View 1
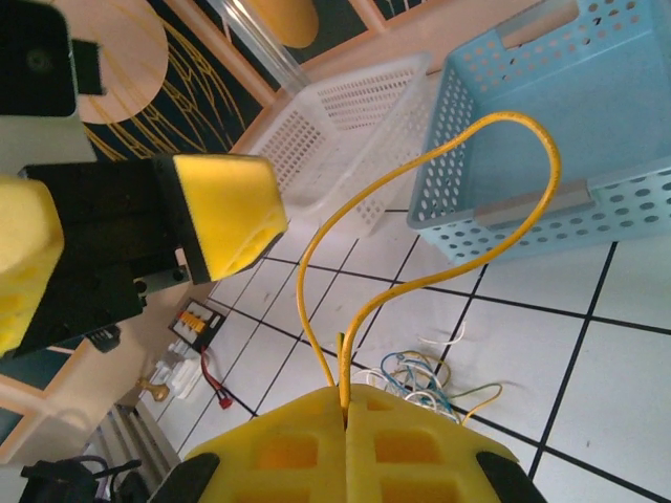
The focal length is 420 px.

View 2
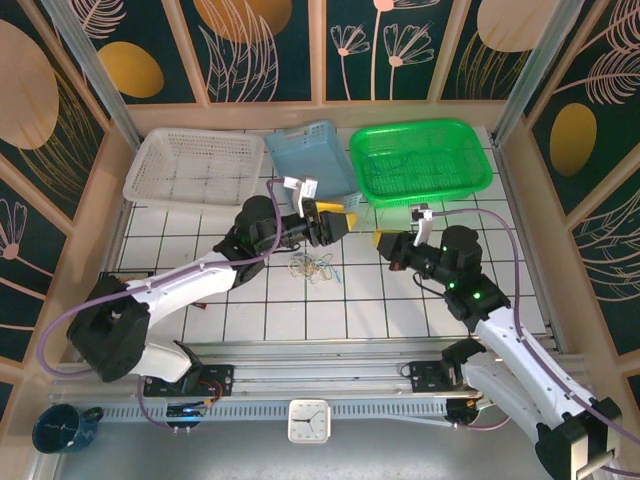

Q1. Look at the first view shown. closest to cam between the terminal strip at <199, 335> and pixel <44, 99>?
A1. pixel <44, 99>

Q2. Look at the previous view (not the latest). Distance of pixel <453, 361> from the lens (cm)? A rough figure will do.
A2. 35 cm

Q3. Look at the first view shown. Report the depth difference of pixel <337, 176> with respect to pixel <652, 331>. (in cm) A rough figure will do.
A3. 42 cm

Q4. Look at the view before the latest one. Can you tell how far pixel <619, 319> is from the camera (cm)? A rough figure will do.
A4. 29 cm

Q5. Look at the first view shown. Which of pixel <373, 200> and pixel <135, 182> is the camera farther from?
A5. pixel <373, 200>

